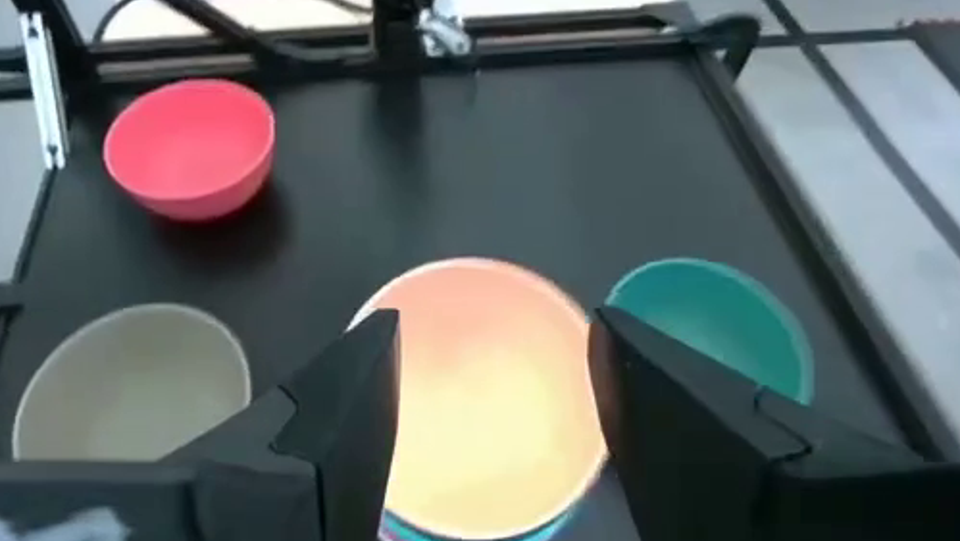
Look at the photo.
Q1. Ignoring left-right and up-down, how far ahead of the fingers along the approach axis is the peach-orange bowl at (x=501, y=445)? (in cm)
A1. It's 16.2 cm.

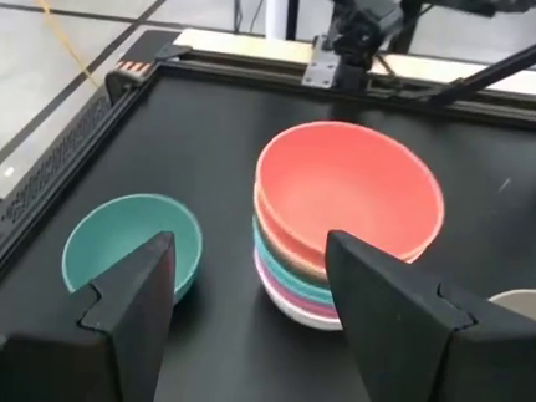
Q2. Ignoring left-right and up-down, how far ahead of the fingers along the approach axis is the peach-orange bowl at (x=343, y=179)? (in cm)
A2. It's 25.6 cm.

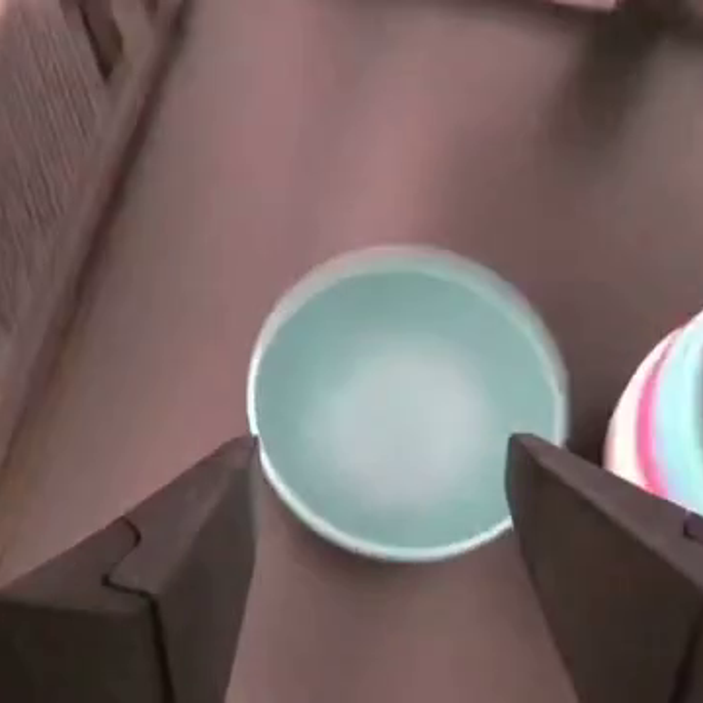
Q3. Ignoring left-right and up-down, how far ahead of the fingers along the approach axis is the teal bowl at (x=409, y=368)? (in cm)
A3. It's 21.1 cm.

